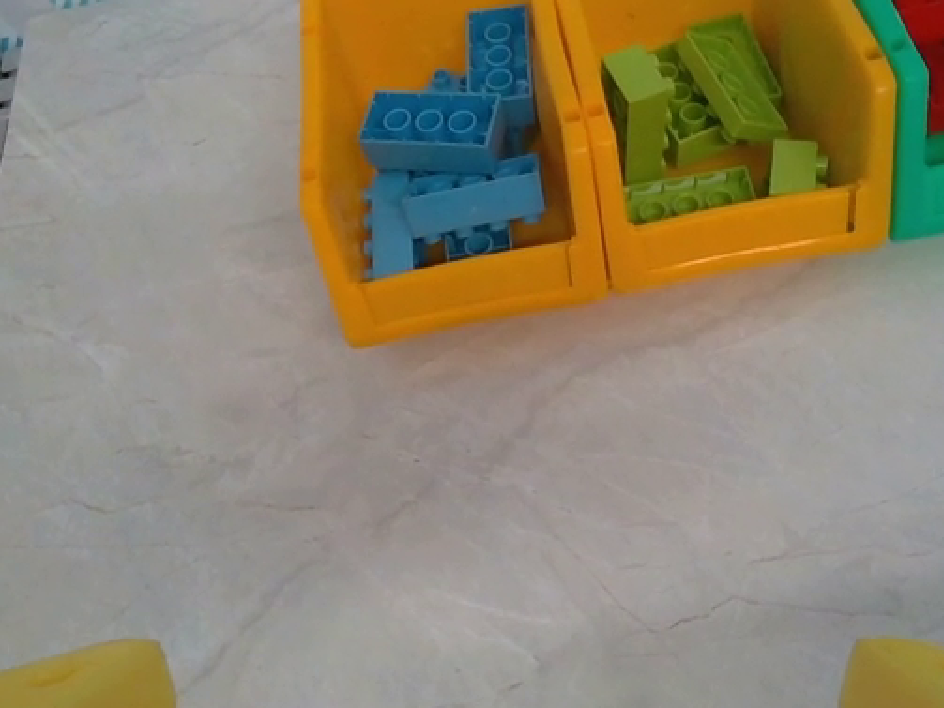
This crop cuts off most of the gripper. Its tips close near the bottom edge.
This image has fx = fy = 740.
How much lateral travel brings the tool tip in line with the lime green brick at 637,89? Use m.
Maybe 0.059 m to the right.
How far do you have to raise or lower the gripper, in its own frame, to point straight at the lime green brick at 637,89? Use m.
The gripper should go 0.054 m up.
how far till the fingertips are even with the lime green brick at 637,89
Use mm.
276 mm forward.
